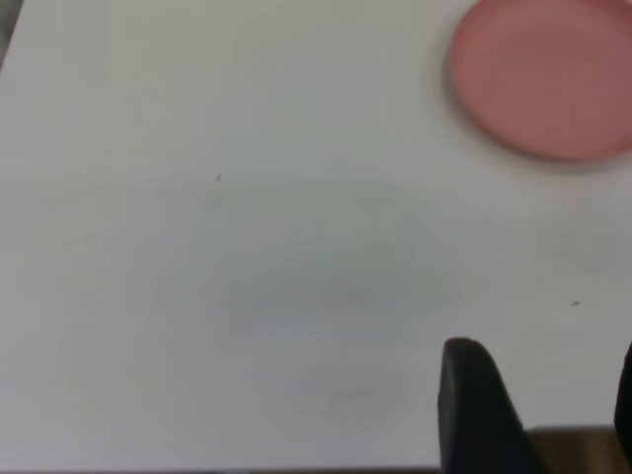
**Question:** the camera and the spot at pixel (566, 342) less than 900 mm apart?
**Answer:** yes

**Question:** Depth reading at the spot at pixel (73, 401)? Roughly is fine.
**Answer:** roughly 427 mm

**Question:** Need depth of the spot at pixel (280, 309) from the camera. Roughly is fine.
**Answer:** roughly 454 mm

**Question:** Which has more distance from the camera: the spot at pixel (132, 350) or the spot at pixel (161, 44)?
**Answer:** the spot at pixel (161, 44)

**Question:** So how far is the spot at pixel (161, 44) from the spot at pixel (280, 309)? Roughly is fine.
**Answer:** roughly 288 mm

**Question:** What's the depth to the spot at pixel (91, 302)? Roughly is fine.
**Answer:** roughly 459 mm

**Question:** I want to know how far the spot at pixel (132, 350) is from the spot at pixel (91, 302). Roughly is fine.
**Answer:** roughly 52 mm

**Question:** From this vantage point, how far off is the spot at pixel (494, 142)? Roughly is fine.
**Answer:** roughly 515 mm

